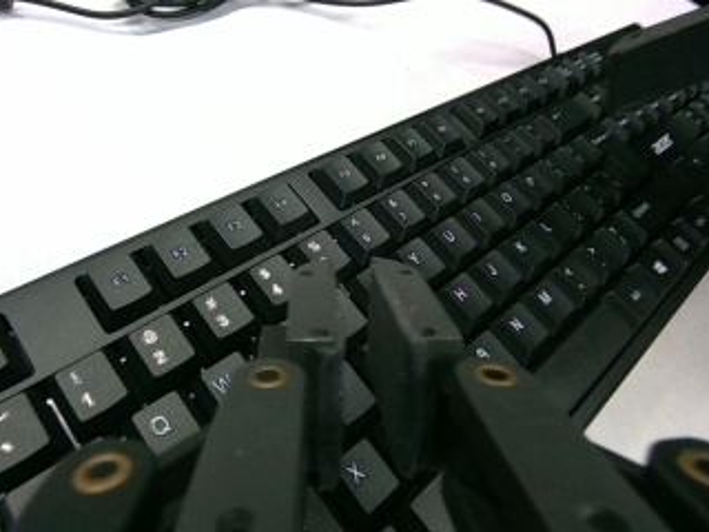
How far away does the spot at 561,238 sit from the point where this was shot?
194 mm
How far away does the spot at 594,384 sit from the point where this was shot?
168 mm
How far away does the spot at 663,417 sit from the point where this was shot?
189 mm
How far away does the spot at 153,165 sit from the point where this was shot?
179 mm
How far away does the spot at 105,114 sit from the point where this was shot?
185 mm
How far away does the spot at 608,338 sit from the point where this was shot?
176 mm
